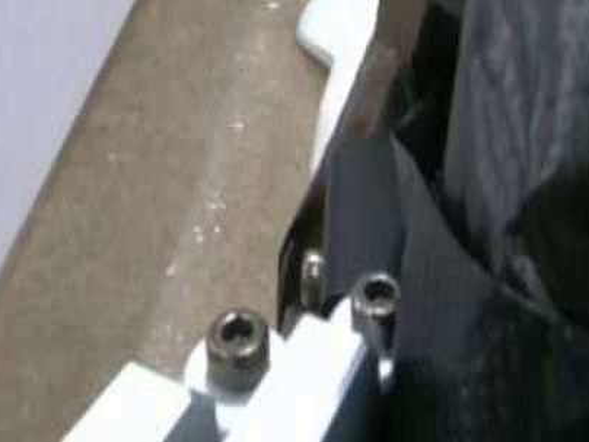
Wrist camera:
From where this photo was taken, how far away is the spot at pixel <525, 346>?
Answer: It's about 8 centimeters away.
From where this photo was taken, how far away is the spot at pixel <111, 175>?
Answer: It's about 72 centimeters away.
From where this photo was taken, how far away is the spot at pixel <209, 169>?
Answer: It's about 71 centimeters away.
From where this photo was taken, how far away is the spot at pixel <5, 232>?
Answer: It's about 65 centimeters away.
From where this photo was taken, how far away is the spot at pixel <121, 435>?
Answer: It's about 8 centimeters away.
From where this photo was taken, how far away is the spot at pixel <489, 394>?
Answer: It's about 8 centimeters away.
